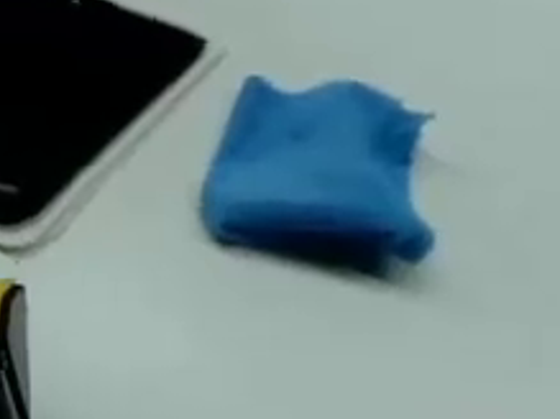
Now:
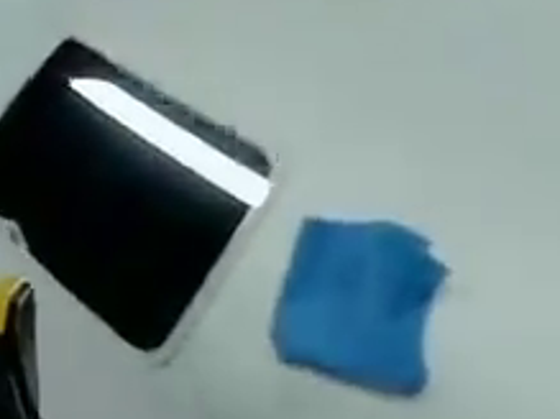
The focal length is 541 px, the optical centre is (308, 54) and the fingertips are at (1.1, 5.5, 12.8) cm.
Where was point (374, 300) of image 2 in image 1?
[343, 153]
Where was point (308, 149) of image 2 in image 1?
[245, 49]
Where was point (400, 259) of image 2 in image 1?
[369, 110]
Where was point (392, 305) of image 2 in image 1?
[368, 157]
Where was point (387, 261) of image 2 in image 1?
[353, 112]
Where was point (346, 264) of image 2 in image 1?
[301, 119]
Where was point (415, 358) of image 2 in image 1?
[408, 212]
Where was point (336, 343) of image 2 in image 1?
[296, 199]
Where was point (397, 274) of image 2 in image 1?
[368, 125]
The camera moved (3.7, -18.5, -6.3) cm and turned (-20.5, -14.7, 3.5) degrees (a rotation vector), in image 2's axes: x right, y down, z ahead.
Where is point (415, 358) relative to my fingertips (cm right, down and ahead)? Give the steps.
In image 1: (408, 212)
Lens distortion: too large to triangulate
Estimated depth ≈ 26.1 cm
Right of the camera ≈ 5.9 cm
Down from the camera ≈ 16.9 cm
From the fingertips = (right, down, depth) - fingertips = (5.9, 16.9, 26.1) - (1.1, 5.5, 12.8) = (4.8, 11.4, 13.3) cm
Is that point where the fingertips would close? no
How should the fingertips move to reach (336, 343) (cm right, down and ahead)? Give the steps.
In image 1: (296, 199)
Lens distortion: too large to triangulate
Estimated depth ≈ 26.6 cm
Right of the camera ≈ 1.5 cm
Down from the camera ≈ 15.9 cm
From the fingertips = (right, down, depth) - fingertips = (1.5, 15.9, 26.6) - (1.1, 5.5, 12.8) = (0.4, 10.4, 13.8) cm
Is that point where the fingertips would close? no
